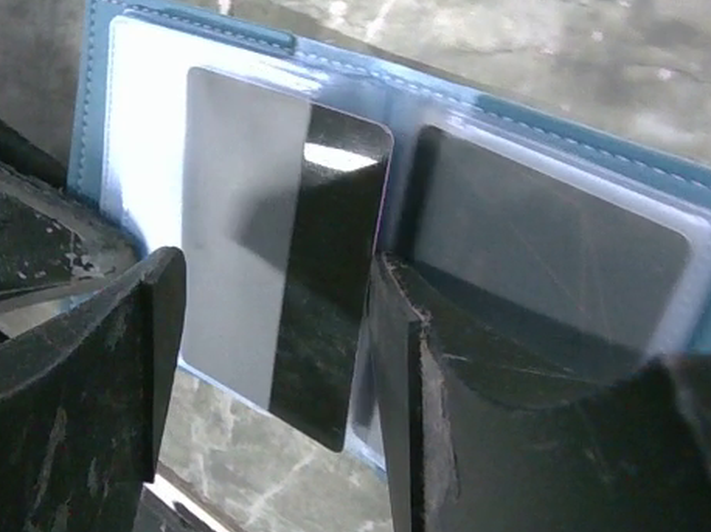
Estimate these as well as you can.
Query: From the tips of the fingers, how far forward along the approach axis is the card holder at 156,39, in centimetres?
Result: About 4.8 centimetres
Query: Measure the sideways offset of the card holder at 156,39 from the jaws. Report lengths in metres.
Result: Left by 0.029 metres
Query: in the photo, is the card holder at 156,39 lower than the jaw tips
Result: No
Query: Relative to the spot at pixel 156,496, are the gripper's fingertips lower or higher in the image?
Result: Higher
